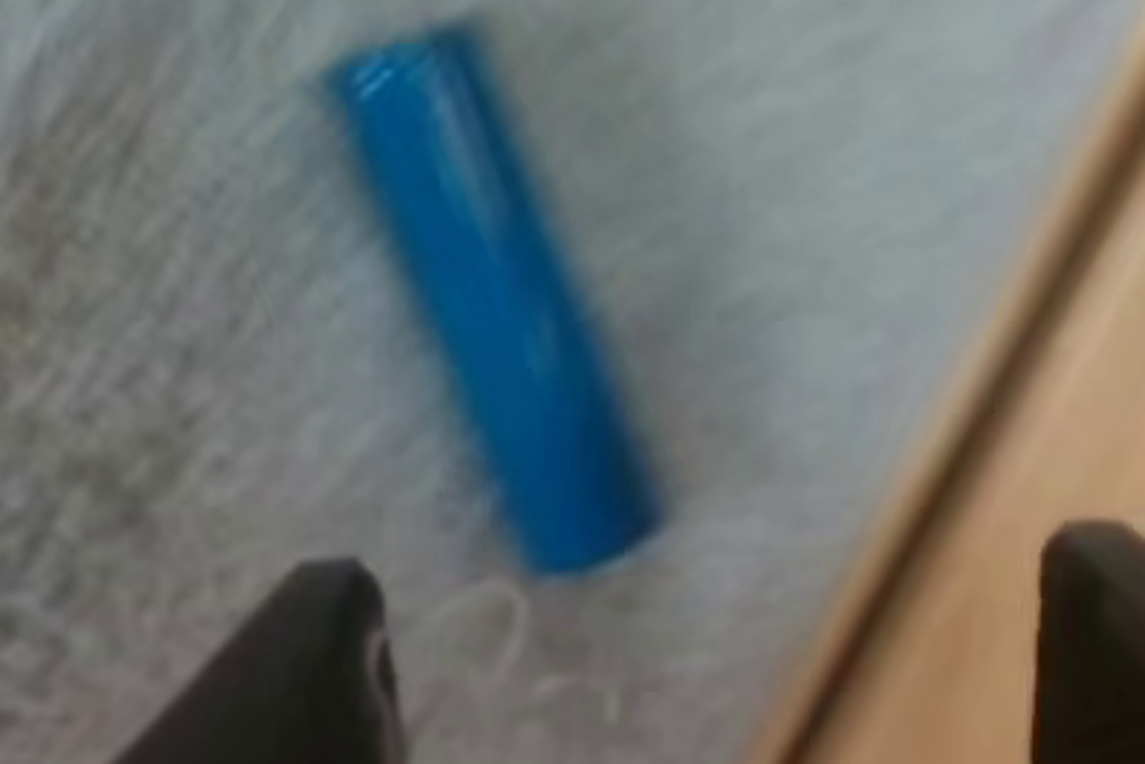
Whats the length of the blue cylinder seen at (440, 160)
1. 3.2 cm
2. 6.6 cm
2.
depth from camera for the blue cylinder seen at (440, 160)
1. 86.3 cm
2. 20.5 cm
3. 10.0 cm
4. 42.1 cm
2.
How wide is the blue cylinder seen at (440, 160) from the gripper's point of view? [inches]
0.7 in
